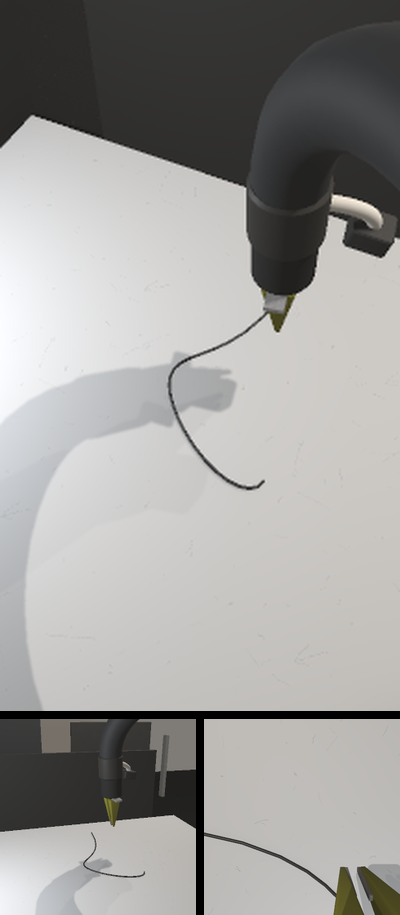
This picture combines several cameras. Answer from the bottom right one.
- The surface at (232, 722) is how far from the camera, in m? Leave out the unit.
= 0.234
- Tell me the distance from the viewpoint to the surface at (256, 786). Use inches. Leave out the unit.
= 9.5
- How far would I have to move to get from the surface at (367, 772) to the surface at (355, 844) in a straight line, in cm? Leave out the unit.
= 8.4
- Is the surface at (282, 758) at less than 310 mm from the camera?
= Yes
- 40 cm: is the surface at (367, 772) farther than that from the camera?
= No
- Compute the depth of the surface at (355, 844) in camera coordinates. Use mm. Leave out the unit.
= 237
